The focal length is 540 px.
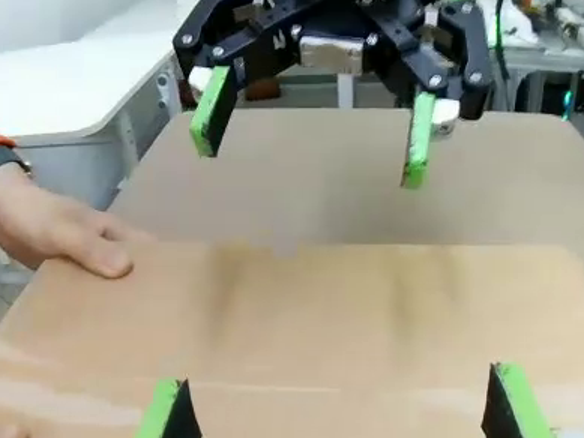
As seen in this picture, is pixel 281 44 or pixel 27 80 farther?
pixel 27 80

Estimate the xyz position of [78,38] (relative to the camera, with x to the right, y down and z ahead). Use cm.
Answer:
(-80.5, -68.2, 187.5)

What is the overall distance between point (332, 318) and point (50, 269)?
18.8 centimetres

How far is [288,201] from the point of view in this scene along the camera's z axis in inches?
22.55

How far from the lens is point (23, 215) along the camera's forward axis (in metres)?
0.345

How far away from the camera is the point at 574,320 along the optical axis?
10.19 inches

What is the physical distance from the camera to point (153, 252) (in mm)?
342

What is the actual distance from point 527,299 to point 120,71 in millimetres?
933

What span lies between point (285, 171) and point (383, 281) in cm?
33.6

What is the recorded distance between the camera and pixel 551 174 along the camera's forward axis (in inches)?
23.39

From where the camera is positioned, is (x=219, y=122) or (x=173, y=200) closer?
(x=219, y=122)

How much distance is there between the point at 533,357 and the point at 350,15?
0.192 meters

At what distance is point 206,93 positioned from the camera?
23.3 centimetres

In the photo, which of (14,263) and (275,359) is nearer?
(275,359)

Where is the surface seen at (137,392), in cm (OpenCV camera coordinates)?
(-7.5, 8.4, 24.8)

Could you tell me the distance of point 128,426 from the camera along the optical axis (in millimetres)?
230

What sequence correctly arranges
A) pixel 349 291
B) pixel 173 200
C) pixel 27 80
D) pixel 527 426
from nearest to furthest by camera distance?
pixel 527 426 < pixel 349 291 < pixel 173 200 < pixel 27 80

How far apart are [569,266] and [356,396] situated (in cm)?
15.4

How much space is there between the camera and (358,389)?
24.6cm

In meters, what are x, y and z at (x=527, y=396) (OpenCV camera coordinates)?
(0.055, 0.042, 0.115)

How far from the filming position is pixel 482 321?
0.271 metres

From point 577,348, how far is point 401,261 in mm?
117

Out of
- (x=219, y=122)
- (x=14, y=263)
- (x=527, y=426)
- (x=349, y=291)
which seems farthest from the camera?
(x=14, y=263)
